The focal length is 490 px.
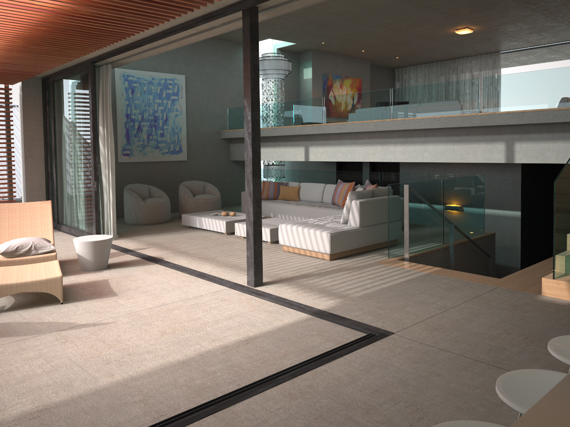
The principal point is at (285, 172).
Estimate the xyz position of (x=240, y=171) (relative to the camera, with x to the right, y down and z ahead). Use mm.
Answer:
(-1188, -20, 13040)

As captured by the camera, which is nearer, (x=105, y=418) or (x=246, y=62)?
(x=105, y=418)

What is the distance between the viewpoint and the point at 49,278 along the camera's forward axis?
470 cm

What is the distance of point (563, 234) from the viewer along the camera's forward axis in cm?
485

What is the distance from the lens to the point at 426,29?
11.8 meters

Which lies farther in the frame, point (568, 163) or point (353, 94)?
point (353, 94)

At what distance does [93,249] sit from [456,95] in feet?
19.4

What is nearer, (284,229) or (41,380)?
(41,380)

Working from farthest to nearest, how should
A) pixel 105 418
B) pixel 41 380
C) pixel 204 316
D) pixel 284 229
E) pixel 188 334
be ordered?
pixel 284 229 → pixel 204 316 → pixel 188 334 → pixel 41 380 → pixel 105 418

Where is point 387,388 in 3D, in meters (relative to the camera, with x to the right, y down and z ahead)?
(0.62, 1.31, 2.97)

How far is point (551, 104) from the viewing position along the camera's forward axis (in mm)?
6947

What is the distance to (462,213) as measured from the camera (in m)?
7.79

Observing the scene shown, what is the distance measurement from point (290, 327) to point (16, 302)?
281cm

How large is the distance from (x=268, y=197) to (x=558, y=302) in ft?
21.3

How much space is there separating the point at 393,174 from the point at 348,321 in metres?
5.90

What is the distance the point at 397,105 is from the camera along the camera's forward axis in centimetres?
885

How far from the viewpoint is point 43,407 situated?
2.84 meters

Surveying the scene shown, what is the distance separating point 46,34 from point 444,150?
6.15 metres

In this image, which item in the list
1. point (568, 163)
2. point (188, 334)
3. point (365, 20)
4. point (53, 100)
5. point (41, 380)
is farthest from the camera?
point (365, 20)

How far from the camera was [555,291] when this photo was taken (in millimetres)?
4686

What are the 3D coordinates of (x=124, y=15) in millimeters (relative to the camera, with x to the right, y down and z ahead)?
(-1542, -1509, 4739)

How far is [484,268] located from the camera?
8100 mm

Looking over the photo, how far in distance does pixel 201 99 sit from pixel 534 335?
9796 millimetres
